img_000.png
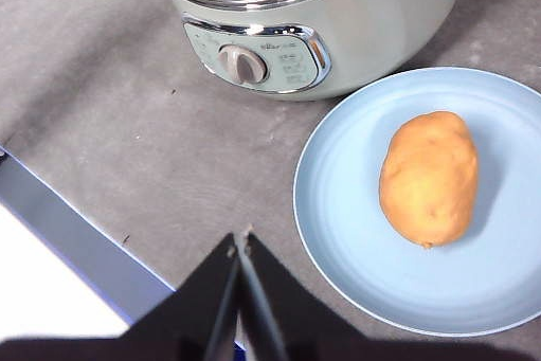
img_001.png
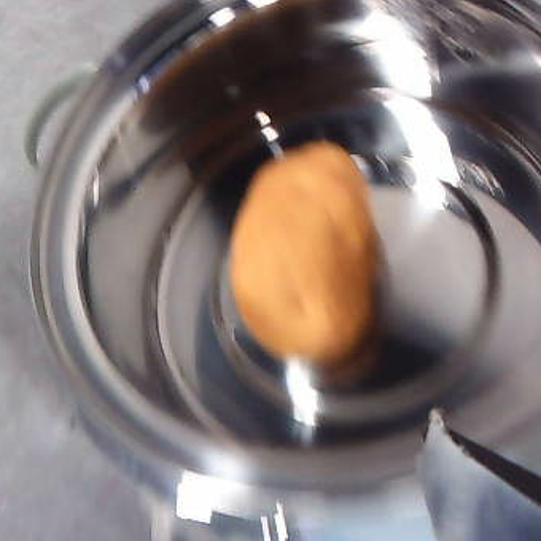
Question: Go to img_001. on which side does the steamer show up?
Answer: left

